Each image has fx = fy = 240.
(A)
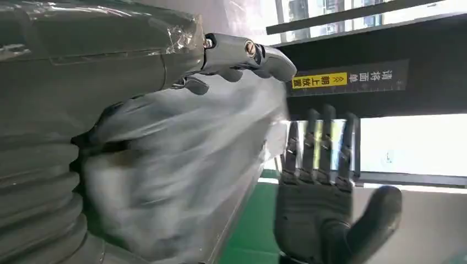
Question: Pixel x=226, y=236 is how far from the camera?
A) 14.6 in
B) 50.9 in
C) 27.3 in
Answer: A)

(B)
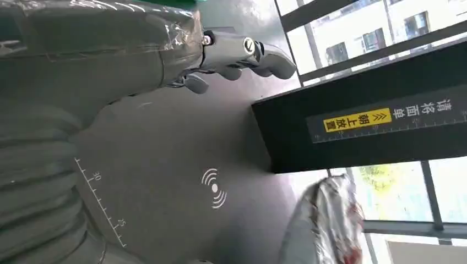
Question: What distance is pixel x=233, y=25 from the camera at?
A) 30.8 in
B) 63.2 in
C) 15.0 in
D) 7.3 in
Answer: C)

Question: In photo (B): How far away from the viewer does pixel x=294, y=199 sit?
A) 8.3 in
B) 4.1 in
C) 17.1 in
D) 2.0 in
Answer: C)

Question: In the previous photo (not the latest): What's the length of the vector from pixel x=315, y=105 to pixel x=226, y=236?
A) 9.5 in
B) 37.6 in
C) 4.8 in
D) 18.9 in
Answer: A)

